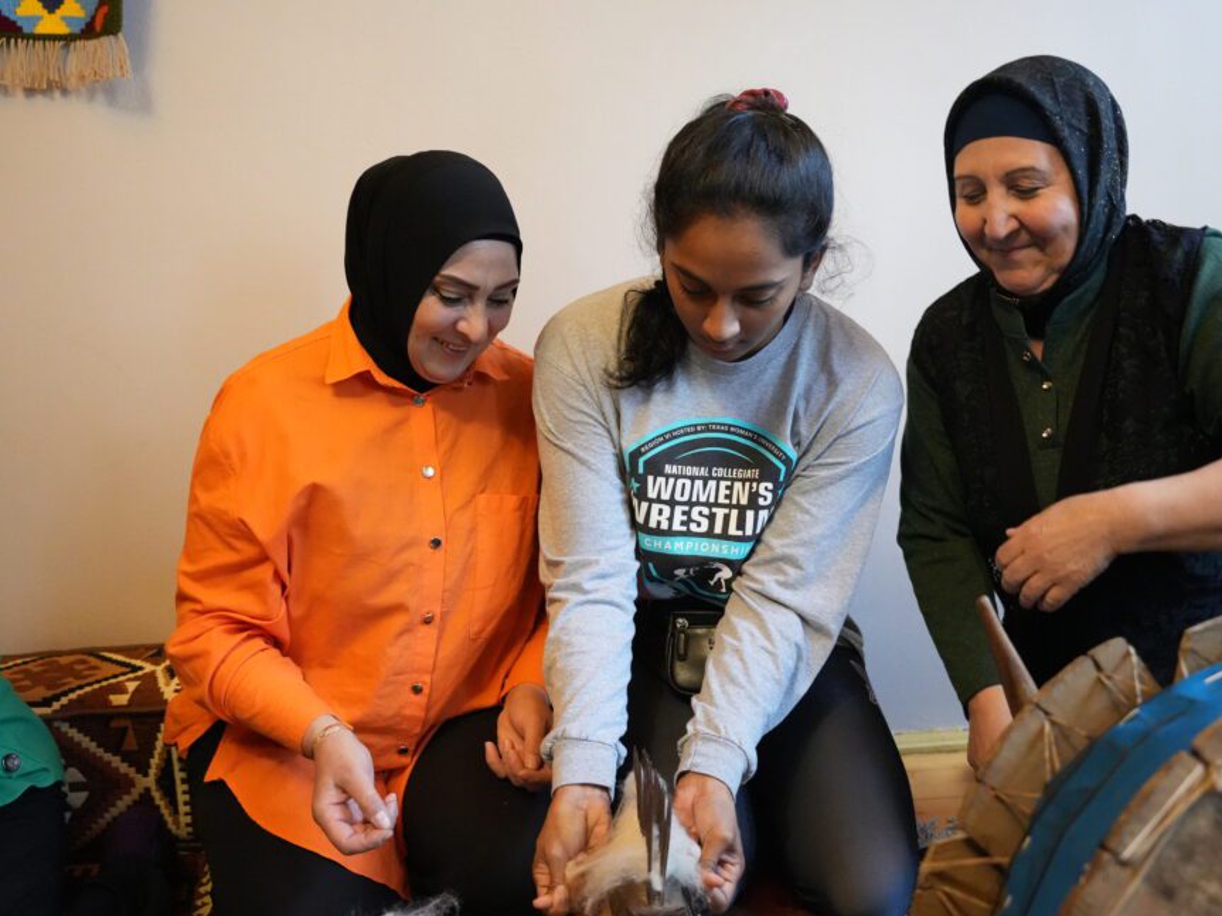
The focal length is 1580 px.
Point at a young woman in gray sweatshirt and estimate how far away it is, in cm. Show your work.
Position in the image: (727, 535)
Edges: (708, 106), (727, 906)
Apparent size = √((727 - 708)² + (906 - 106)²) = 800 px
Physical size ≈ 81.0 cm
Depth = focal length · physical size / apparent size = 1580 · 81.0 / 800 = 160.0 cm
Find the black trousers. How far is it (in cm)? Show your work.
Position in the image: (810, 793)
Edges: (644, 637), (912, 889)
Apparent size = √((912 - 644)² + (889 - 637)²) = 368 px
Physical size ≈ 38.1 cm
Depth = focal length · physical size / apparent size = 1580 · 38.1 / 368 = 163.6 cm
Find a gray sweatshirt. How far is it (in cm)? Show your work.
Position in the image: (704, 520)
Edges: (613, 785), (800, 298)
Apparent size = √((800 - 613)² + (785 - 298)²) = 522 px
Physical size ≈ 52.9 cm
Depth = focal length · physical size / apparent size = 1580 · 52.9 / 522 = 160.1 cm
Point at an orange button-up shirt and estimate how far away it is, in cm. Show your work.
Position in the image: (353, 569)
Edges: (275, 831), (405, 387)
Apparent size = √((405 - 275)² + (831 - 387)²) = 463 px
Physical size ≈ 47.5 cm
Depth = focal length · physical size / apparent size = 1580 · 47.5 / 463 = 162.1 cm
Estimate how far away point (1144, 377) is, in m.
1.52
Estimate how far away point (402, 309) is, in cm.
155.9
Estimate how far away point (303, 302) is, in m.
1.94
